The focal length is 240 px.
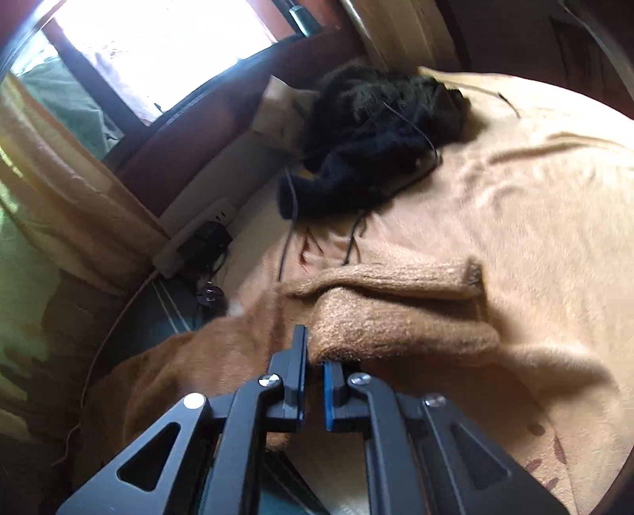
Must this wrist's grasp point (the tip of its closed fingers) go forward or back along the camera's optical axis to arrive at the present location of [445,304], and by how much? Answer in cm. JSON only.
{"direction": "back", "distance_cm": 2.5}

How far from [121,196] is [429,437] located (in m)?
0.415

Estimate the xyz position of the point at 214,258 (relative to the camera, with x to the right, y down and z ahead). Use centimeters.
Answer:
(-15.4, -2.0, 35.4)

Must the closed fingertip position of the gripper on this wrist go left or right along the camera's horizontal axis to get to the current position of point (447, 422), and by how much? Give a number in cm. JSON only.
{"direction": "right", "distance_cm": 3.9}

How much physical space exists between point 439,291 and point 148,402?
0.230 meters

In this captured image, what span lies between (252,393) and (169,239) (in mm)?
388

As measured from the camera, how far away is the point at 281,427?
0.222 feet

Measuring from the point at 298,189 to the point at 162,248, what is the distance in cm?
27.1

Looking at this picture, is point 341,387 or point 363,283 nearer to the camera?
point 341,387

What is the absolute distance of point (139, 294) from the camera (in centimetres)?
36.4

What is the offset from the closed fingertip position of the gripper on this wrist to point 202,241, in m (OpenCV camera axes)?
(-0.178, -0.085, 0.227)

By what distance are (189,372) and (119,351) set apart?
250mm

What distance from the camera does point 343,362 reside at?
9.5 cm

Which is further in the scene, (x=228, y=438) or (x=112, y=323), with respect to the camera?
(x=112, y=323)

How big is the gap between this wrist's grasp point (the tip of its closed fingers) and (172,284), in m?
0.323

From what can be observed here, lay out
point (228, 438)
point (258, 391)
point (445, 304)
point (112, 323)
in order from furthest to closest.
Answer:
point (112, 323)
point (445, 304)
point (258, 391)
point (228, 438)

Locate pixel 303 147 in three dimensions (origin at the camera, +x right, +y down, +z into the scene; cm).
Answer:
(-1.8, -22.3, 40.0)

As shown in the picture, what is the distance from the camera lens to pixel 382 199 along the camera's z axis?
24.6 cm

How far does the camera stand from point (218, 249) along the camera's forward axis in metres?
0.356

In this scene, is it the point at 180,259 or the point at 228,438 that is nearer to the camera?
the point at 228,438

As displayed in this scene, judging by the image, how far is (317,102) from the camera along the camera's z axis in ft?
1.197

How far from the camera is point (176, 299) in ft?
1.062

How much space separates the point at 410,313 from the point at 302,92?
1.406ft

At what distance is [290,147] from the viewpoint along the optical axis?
40.8cm

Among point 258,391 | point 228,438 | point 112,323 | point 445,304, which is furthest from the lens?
point 112,323

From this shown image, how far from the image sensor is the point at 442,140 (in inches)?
10.33

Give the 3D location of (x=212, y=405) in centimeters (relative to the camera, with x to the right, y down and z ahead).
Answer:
(-3.3, 4.4, 6.6)
